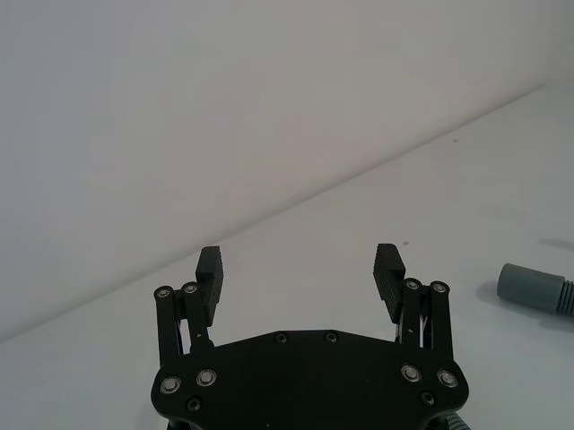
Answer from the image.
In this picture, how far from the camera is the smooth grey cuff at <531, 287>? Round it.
Depth: 0.24 metres.
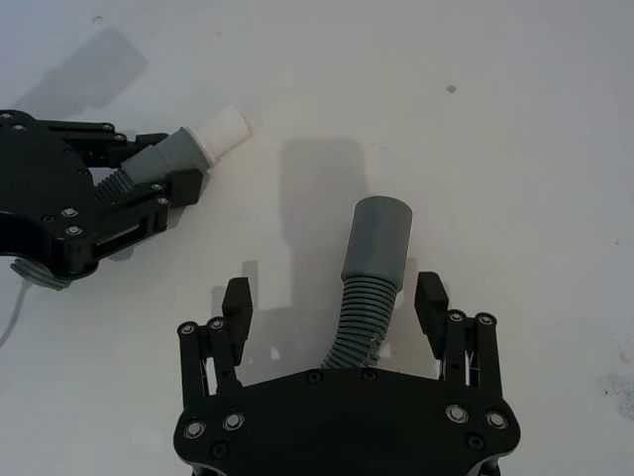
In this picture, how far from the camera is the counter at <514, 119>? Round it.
Depth: 0.19 metres.
